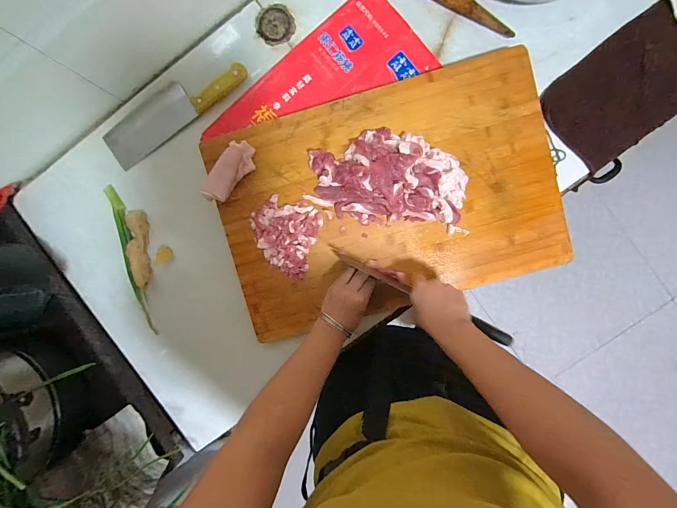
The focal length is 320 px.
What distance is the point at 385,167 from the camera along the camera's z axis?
506 mm

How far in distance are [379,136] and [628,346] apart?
1372mm

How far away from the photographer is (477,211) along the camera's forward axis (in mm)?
546

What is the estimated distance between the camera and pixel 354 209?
1.736 ft

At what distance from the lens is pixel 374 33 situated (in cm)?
55.8

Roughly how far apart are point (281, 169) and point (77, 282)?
451 millimetres

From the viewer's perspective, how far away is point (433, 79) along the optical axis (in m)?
0.523

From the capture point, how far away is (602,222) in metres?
1.238

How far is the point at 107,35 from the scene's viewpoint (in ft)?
1.656

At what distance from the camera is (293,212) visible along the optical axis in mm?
545

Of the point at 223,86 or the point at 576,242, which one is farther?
the point at 576,242

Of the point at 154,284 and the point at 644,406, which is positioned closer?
the point at 154,284

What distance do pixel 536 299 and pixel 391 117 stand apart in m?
1.076

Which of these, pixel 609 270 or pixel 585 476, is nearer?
pixel 585 476

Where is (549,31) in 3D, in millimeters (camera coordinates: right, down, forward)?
(369, -389, 558)

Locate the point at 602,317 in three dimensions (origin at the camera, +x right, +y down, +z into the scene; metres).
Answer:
(1.019, 0.243, 1.230)

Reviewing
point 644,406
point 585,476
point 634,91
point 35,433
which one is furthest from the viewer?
point 644,406

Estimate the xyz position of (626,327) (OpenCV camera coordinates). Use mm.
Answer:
(1111, 284, 1229)

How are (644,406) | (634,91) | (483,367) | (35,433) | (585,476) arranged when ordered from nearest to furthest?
(585,476) < (483,367) < (35,433) < (634,91) < (644,406)

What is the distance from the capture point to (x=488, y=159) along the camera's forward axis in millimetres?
538

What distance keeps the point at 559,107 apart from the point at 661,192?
1.225 m

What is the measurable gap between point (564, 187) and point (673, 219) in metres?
1.242

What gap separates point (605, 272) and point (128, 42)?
159.8 centimetres
